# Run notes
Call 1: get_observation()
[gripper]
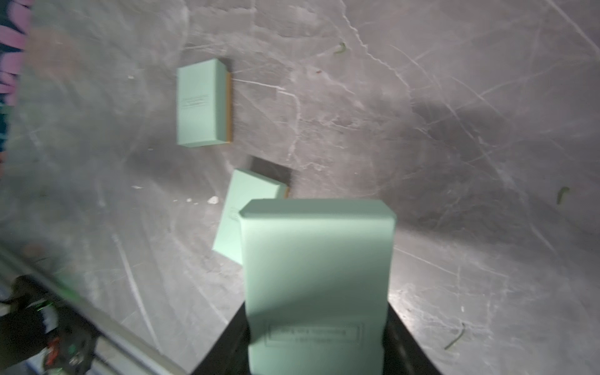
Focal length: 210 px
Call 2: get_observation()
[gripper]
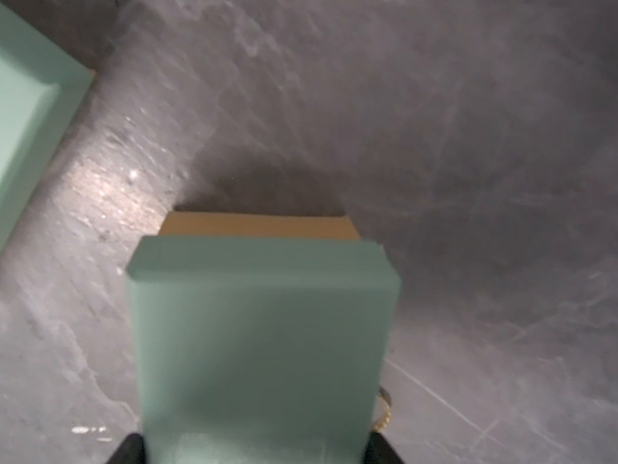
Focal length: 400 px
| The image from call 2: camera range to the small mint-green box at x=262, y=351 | 0.08 m |
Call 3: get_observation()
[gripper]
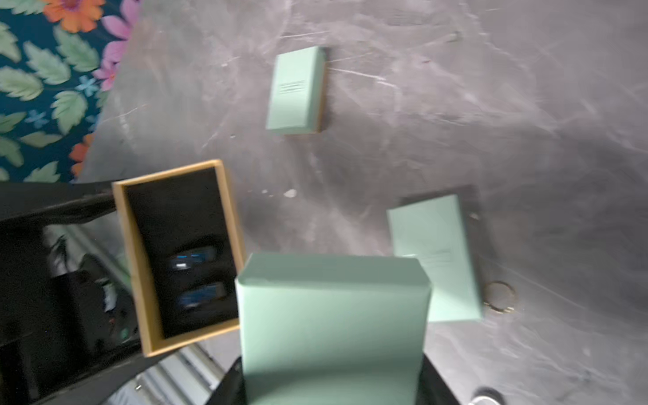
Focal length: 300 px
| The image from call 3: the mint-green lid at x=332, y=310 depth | 0.08 m |
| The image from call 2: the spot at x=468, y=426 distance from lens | 0.15 m |
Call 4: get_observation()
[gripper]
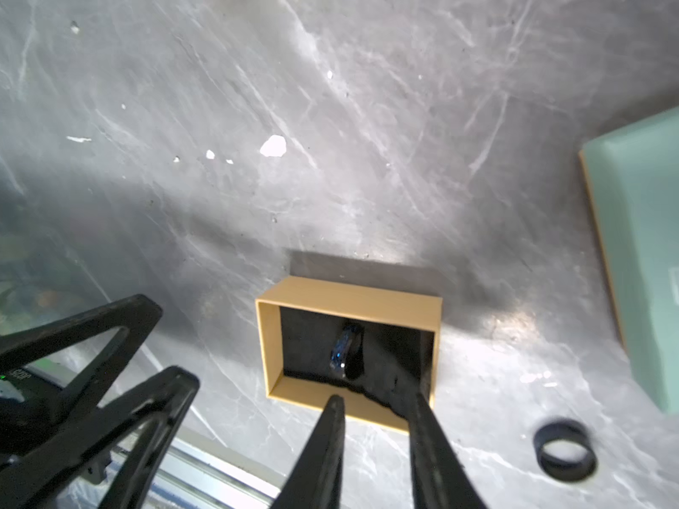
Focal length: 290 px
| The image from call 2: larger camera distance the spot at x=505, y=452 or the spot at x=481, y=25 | the spot at x=505, y=452 |
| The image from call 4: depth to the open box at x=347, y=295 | 0.13 m |
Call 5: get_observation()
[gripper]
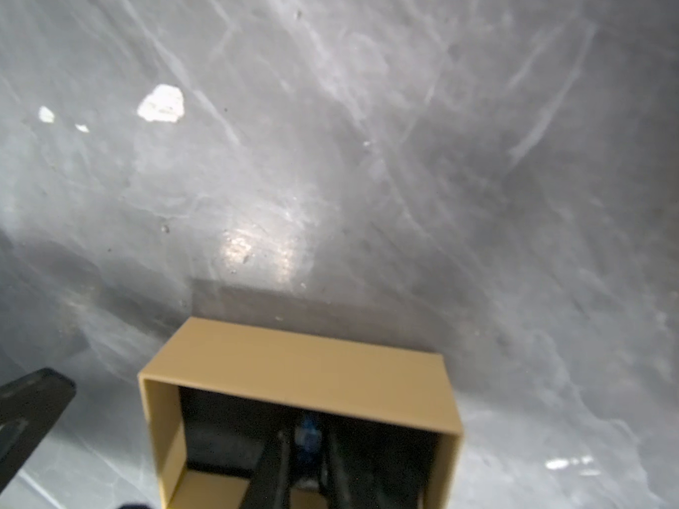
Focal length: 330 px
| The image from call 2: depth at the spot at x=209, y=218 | 0.10 m |
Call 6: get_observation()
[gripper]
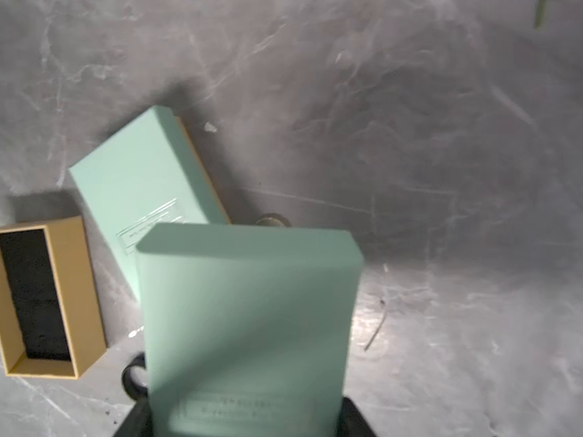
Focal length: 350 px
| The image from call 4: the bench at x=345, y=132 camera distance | 0.12 m |
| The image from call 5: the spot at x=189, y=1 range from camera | 0.07 m |
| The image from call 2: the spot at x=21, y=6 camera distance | 0.08 m |
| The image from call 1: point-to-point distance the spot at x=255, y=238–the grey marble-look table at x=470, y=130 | 0.19 m |
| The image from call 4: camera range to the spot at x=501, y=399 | 0.12 m |
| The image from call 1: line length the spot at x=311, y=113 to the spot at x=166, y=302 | 0.28 m |
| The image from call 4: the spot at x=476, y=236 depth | 0.11 m |
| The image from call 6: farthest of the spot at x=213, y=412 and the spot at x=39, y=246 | the spot at x=39, y=246 |
